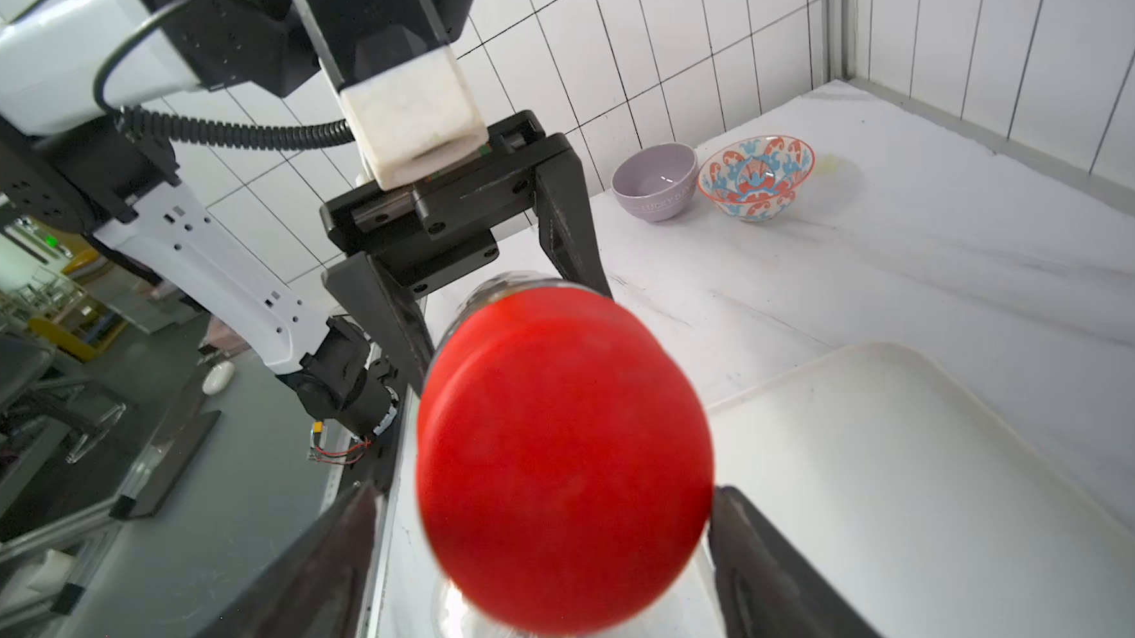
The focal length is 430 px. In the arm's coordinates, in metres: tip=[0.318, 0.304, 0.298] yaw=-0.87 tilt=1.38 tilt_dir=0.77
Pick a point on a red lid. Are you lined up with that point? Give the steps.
Red lid: at (564, 452)
Where the gripper would land if it went straight down: (541, 510)
Offset right in the image ≈ 0.012 m
Offset up in the image ≈ 0.000 m
Image right, in the arm's axes = (cos(yaw), sin(yaw)) = (cos(-0.87), sin(-0.87)) = (0.645, -0.764)
Image up, in the arm's axes = (-sin(yaw), cos(yaw)) = (0.764, 0.645)
Move = offset right × image right + offset up × image up = 0.012 × (0.645, -0.764) + 0.000 × (0.764, 0.645) = (0.008, -0.009) m
New position = tip + move = (0.318, 0.304) + (0.008, -0.009) = (0.326, 0.295) m
Length of the move = √(0.008² + (-0.009)²) = 0.012 m
Lined up (within 0.02 m)? 0.012 < 0.02, so yes
